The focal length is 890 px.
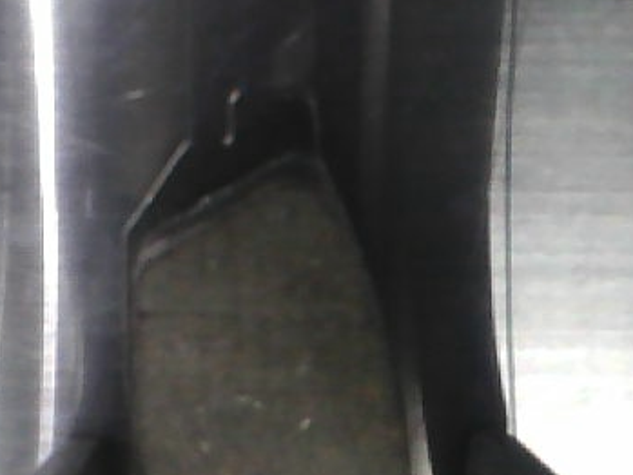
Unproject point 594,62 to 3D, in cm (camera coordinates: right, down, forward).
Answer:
(3.6, -2.3, 11.9)

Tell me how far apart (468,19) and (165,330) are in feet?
0.179

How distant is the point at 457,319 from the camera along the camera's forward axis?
4.90 inches

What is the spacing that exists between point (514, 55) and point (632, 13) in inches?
0.62

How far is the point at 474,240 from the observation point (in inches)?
4.82

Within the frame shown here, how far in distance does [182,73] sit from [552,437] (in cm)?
7.3

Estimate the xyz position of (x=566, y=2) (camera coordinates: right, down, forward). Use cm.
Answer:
(3.2, -3.0, 11.6)

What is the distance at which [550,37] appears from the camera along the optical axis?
117 millimetres

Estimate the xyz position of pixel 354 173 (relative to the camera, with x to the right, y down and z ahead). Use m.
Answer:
(0.005, -0.008, 0.118)

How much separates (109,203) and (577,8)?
6.5 centimetres

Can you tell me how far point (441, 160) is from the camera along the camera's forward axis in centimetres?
12.0

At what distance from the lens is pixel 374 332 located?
110 mm

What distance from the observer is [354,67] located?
115 millimetres

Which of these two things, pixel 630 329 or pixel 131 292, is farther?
pixel 630 329

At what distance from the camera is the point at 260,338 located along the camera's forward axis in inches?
4.25

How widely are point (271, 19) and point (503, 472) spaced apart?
6.3 cm

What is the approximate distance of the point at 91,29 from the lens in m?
0.113

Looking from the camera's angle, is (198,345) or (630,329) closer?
(198,345)

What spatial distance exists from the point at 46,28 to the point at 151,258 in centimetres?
3.4

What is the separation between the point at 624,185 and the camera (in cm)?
12.3
